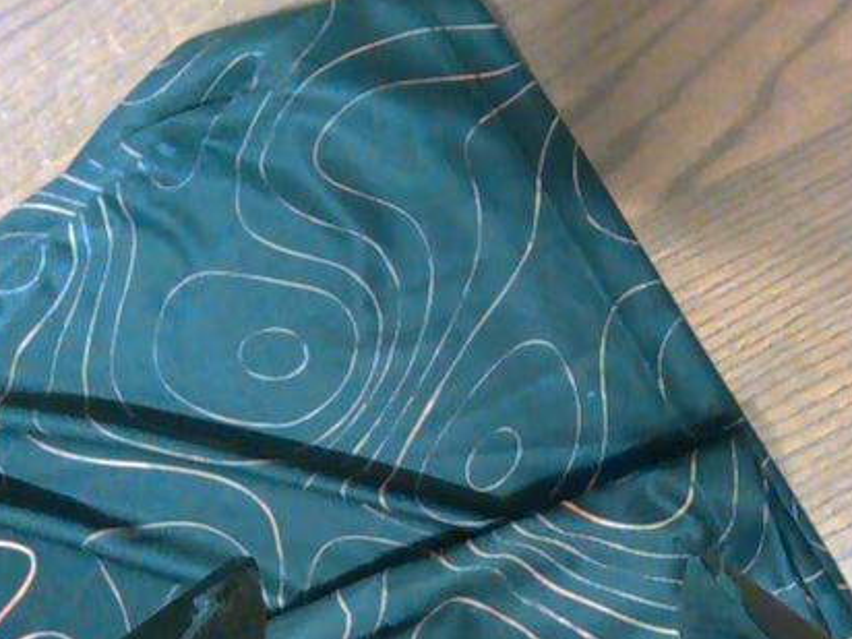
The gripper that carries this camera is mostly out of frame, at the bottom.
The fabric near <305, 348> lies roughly 178 mm from the fingertips.
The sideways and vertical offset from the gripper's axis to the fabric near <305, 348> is 63 mm left and 31 mm down.
